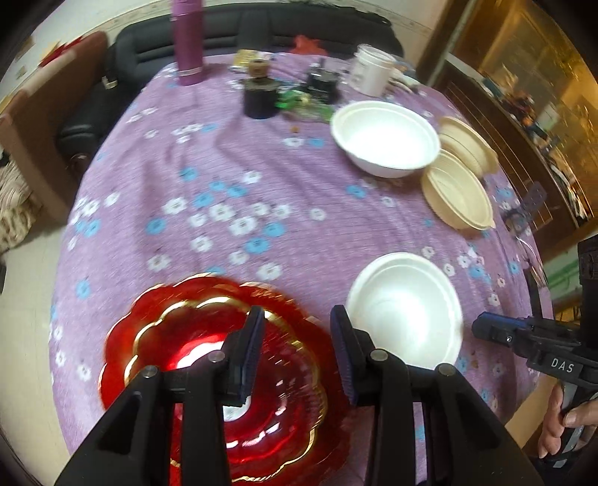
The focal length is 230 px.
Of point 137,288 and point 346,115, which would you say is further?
point 346,115

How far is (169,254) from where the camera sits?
0.203m

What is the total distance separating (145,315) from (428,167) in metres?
0.348

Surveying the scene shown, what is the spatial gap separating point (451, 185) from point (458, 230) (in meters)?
0.091

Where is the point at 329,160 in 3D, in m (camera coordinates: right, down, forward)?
(0.043, -0.124, 0.293)

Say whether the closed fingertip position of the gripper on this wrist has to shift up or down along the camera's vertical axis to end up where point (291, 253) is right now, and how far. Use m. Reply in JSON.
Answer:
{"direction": "up", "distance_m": 0.033}

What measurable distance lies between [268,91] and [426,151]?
24.2 cm

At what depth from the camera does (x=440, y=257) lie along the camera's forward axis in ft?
0.854

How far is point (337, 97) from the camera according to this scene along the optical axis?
35.2 cm

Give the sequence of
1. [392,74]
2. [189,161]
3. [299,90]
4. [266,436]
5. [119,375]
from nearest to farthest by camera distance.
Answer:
1. [119,375]
2. [266,436]
3. [189,161]
4. [299,90]
5. [392,74]

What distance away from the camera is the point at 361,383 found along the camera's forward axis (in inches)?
2.71

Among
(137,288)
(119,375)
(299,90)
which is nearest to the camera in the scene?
(119,375)

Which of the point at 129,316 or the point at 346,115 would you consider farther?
the point at 346,115

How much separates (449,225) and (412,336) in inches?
7.08

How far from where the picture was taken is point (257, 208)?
0.806 ft

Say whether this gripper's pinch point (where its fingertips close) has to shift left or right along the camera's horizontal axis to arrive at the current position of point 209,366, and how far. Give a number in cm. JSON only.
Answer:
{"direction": "left", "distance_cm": 3.1}

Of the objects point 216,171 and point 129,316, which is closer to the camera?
point 129,316

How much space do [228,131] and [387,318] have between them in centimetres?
31.7

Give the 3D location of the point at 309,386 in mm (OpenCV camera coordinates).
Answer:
(8, 103, 154)

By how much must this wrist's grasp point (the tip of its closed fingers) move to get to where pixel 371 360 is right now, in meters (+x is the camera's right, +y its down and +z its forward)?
(0.027, 0.005, -0.057)

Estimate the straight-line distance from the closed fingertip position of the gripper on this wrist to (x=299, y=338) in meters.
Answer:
0.044

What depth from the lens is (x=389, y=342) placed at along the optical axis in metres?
0.207

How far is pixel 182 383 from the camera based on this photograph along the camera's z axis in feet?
0.215

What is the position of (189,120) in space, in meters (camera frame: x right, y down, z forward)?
(-0.173, -0.208, 0.292)

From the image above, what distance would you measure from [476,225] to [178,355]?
0.367 metres

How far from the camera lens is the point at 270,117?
31.7 cm

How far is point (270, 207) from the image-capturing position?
249 millimetres
